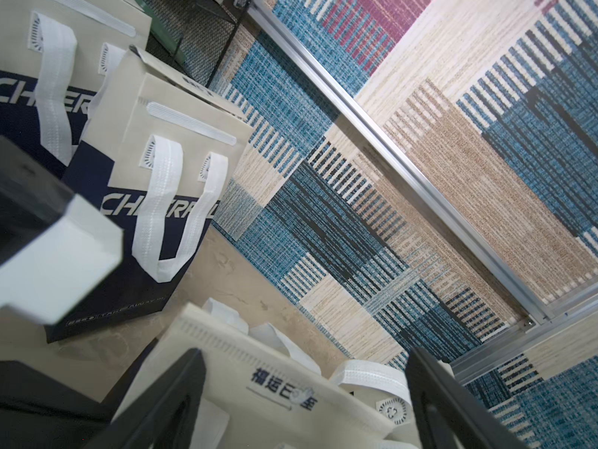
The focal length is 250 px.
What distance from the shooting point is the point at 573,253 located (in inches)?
18.21

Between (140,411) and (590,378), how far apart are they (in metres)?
0.64

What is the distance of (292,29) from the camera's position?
0.47 metres

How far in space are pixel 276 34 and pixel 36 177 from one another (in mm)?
483

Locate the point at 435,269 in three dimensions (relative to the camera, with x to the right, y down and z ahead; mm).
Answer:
(298, 90, 542)

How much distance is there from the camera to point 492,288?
52.2 cm

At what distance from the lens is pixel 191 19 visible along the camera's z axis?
502 millimetres

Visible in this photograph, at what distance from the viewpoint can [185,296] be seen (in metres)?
0.43

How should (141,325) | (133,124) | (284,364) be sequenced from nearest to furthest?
(284,364) → (133,124) → (141,325)

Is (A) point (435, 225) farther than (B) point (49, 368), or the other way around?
(A) point (435, 225)

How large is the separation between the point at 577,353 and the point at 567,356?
1.6 centimetres

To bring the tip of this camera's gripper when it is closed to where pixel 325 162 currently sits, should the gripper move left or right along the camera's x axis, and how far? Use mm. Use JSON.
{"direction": "right", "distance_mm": 54}

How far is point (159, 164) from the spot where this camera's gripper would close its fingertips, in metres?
0.19

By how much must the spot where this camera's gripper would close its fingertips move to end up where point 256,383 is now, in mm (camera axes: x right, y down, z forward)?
(-20, 11, 8)

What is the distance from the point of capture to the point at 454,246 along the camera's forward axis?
51.7 centimetres

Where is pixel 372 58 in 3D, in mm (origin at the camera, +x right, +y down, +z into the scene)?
(134, -280, 450)

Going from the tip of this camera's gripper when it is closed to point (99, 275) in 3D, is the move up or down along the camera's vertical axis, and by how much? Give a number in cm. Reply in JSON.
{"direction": "up", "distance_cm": 3.4}

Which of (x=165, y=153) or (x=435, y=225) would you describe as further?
(x=435, y=225)

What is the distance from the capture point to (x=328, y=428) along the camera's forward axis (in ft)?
0.38

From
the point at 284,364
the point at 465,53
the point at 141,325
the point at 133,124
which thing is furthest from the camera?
the point at 465,53

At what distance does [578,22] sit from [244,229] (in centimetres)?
67.9

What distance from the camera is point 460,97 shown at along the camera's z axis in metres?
0.43

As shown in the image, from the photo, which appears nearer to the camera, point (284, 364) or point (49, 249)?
point (49, 249)

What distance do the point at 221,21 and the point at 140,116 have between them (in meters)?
0.40

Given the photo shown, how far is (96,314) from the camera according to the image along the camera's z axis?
0.29 meters

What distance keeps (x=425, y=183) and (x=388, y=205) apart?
8.7 centimetres

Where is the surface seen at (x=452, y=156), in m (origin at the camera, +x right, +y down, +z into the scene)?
(0.288, -0.120, 0.465)
